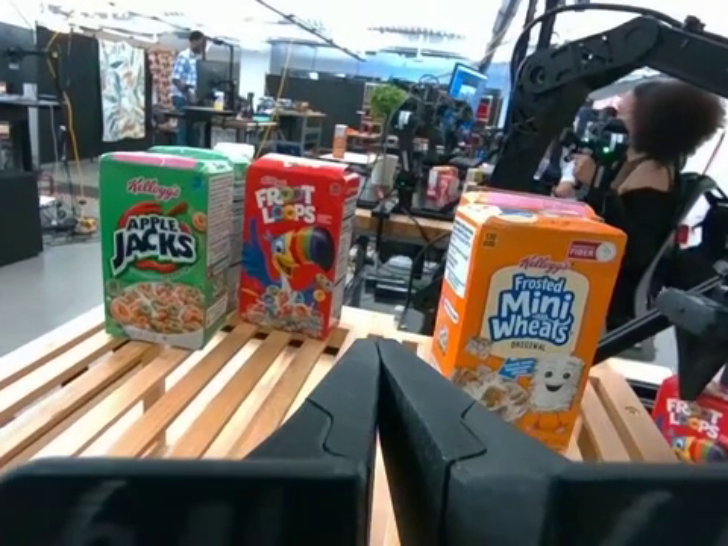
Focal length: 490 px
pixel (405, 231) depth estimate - 1.71 meters.
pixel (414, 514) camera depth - 0.07 meters.
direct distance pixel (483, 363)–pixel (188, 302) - 0.19 meters.
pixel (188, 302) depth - 0.31 meters.
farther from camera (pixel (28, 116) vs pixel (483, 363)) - Pixel (28, 116).
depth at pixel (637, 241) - 1.76 meters.
